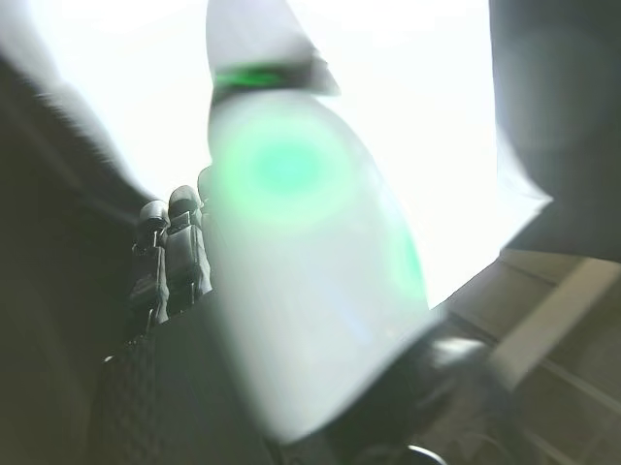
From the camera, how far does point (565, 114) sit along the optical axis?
529 mm

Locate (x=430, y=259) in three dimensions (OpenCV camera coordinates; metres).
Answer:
(0.200, -0.004, 0.601)

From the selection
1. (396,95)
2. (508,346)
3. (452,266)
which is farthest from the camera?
(508,346)

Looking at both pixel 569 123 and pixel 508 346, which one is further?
pixel 508 346

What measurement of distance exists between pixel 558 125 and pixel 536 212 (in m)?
0.19

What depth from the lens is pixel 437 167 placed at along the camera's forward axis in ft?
1.71

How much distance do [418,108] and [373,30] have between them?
125mm

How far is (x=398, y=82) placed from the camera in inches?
16.67

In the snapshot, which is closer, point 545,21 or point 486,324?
point 545,21

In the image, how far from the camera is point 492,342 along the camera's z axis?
6.376 ft

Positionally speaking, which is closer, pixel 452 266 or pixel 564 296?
pixel 452 266

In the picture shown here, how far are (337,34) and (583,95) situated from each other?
42.9 centimetres

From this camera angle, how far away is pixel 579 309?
1866 mm

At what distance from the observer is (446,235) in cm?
59.7

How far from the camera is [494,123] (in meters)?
0.55

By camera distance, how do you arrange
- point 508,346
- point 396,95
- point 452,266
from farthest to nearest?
1. point 508,346
2. point 452,266
3. point 396,95

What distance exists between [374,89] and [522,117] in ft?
1.05

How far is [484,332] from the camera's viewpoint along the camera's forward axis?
1987 millimetres

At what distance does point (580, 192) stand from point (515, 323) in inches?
61.77

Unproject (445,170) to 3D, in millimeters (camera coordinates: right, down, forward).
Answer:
(205, -150, 534)

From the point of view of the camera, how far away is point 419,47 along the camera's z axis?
41.7 centimetres

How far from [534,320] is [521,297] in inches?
6.28

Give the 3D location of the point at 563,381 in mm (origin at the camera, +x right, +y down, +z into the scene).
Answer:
(1334, 669, 1734)
